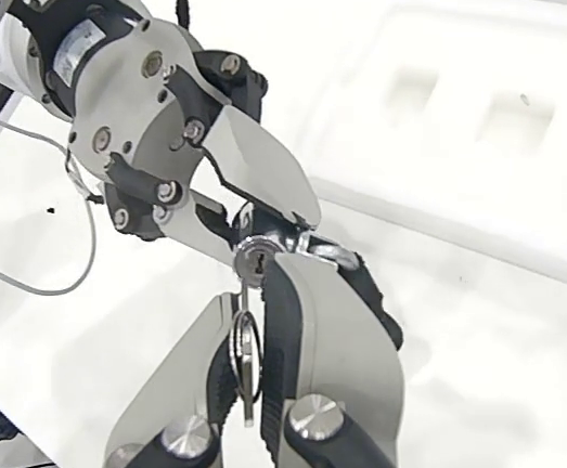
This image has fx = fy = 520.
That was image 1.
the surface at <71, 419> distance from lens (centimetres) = 48.9
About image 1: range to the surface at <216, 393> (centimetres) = 9.9
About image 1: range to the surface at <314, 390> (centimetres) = 9.3
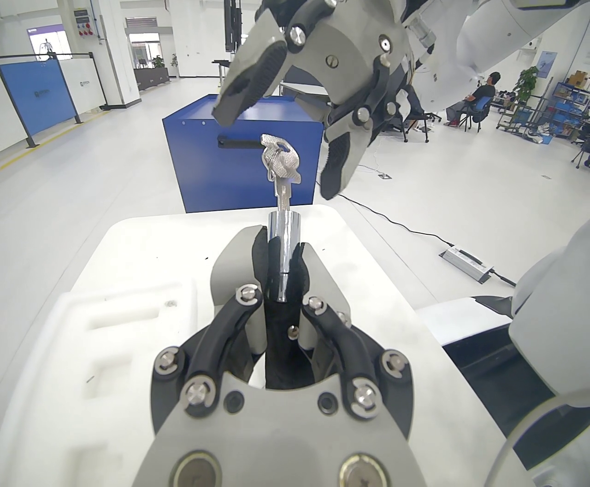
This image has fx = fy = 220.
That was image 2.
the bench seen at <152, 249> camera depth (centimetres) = 47.8
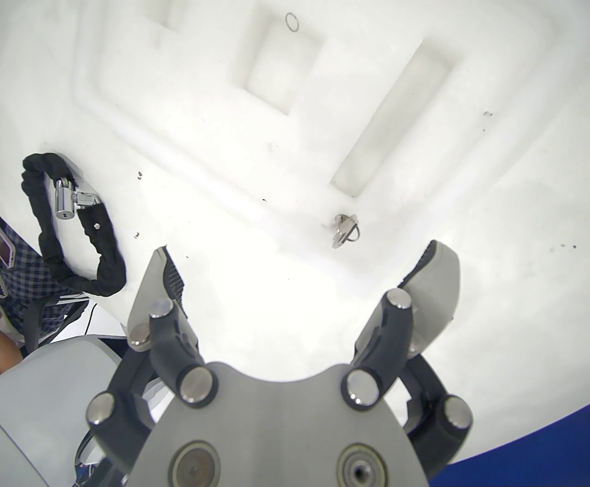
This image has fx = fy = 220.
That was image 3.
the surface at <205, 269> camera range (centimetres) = 26.3
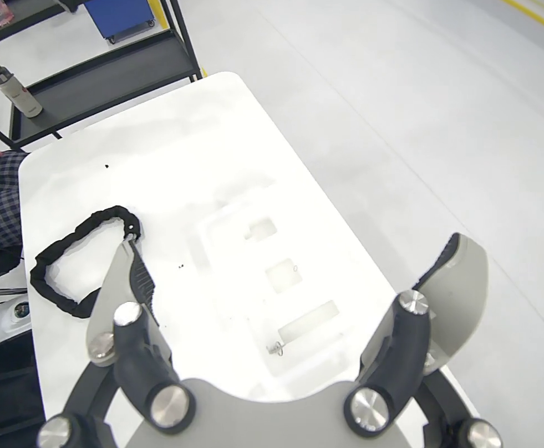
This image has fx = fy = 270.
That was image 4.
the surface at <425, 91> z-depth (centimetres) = 140.8
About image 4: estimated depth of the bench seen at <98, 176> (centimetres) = 58.6
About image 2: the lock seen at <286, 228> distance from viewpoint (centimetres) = 12.3
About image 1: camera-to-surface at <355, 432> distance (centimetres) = 8.0
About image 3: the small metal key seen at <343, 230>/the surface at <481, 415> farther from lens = surface at <481, 415>
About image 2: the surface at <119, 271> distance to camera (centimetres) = 42.1
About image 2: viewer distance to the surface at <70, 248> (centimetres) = 133.7
